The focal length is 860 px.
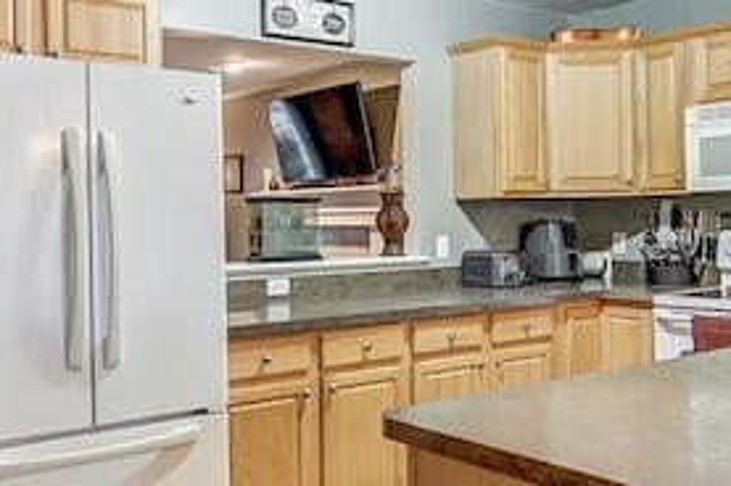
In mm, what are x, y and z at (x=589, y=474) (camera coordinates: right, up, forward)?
(297, -308, 1178)

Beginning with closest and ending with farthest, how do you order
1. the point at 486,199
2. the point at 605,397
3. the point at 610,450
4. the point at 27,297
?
the point at 610,450 → the point at 605,397 → the point at 27,297 → the point at 486,199

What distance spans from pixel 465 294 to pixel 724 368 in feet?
6.44

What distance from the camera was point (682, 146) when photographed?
13.4ft

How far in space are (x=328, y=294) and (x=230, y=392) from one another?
3.47 feet

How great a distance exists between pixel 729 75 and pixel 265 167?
3232 millimetres

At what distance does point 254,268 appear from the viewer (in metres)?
3.61

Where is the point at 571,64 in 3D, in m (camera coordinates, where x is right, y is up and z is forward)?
(1.01, 0.88, 4.30)

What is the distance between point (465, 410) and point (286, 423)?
61.5 inches

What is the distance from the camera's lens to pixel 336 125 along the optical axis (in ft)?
15.7

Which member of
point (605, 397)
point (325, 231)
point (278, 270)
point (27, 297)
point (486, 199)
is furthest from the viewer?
point (325, 231)

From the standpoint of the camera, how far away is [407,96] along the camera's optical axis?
4.22m

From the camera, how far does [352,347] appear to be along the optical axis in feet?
10.4

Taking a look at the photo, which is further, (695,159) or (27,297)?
(695,159)

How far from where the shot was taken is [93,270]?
231cm

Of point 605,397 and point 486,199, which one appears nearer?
point 605,397

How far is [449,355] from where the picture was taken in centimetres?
349

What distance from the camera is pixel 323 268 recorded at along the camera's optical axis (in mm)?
3839

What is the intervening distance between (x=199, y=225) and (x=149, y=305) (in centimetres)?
28

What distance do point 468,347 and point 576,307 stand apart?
68 centimetres

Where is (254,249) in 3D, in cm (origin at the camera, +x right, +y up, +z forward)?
(-52, -3, 397)

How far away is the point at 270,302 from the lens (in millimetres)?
3618

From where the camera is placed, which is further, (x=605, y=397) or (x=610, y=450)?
(x=605, y=397)
